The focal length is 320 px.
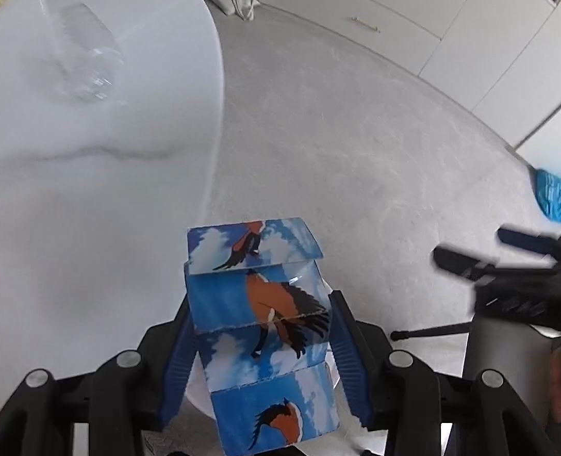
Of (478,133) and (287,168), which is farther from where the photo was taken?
(478,133)

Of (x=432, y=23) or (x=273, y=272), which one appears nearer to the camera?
(x=273, y=272)

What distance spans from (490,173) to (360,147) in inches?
33.18

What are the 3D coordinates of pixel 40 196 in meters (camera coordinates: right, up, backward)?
(-0.188, 0.024, -0.197)

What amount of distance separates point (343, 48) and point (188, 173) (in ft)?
5.622

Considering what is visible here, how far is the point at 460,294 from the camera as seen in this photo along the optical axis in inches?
44.14

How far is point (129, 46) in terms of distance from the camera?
10.91 inches

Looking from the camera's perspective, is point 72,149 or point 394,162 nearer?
point 72,149

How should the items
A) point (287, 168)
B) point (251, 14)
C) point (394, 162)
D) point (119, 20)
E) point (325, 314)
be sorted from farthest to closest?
point (251, 14) → point (394, 162) → point (287, 168) → point (119, 20) → point (325, 314)

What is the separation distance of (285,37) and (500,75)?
47.99 inches

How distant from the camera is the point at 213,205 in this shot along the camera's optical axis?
3.426 ft

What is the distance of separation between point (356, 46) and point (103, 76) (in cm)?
176.0

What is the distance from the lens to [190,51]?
0.289 m

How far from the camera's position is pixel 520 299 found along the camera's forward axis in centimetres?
13.0

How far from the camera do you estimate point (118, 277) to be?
7.54 inches

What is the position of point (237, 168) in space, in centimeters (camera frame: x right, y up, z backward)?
(-15.2, 21.2, -112.0)

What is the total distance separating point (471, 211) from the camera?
1.309 metres

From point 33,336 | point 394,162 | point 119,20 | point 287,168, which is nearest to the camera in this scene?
point 33,336

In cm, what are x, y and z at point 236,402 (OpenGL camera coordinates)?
(-1.5, -6.2, -10.1)

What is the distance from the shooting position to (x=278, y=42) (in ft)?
4.869

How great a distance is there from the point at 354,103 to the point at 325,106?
16.2 cm

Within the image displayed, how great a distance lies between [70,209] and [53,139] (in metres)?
0.078

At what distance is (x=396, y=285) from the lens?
1074 millimetres
